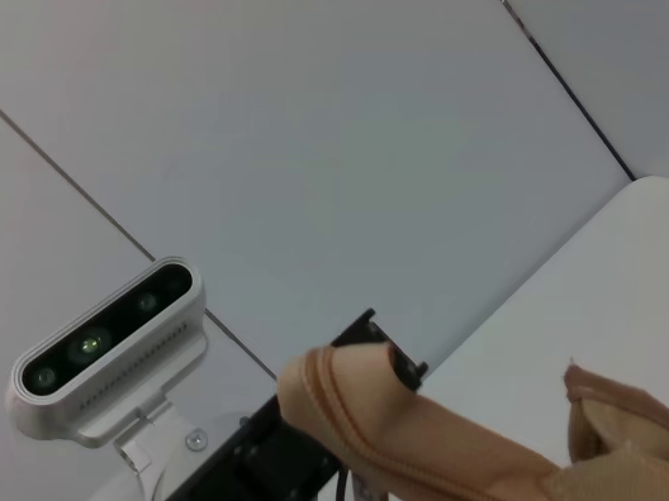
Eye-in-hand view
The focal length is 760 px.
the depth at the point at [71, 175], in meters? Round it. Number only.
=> 0.66
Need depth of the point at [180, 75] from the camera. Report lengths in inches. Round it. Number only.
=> 26
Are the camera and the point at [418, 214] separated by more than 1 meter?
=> No.
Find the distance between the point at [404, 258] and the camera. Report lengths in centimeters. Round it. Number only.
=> 76
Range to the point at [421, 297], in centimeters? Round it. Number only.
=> 77
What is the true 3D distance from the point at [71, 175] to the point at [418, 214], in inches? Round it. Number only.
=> 13
